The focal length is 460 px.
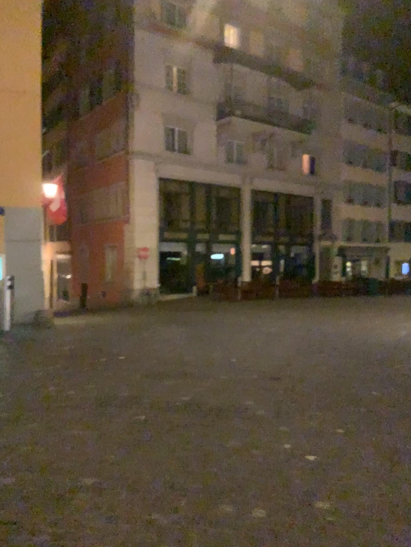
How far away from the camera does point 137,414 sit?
14.9ft

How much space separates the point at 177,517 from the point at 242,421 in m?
1.66

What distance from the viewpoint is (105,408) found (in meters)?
4.72

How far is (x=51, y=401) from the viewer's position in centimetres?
491

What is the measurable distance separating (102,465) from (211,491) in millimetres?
893

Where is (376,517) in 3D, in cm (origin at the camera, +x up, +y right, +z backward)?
(-155, 107, -286)

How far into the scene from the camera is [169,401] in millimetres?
4891

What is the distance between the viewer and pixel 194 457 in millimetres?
3611

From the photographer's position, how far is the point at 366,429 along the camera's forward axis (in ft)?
13.8

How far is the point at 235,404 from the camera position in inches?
190

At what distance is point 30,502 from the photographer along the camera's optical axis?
9.78 feet

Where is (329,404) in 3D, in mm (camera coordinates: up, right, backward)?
(-1429, 1309, -4824)

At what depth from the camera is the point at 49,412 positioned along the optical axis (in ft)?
15.1

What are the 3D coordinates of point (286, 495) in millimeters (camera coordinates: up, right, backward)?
(-1531, 550, -3086)

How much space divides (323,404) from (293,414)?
454mm
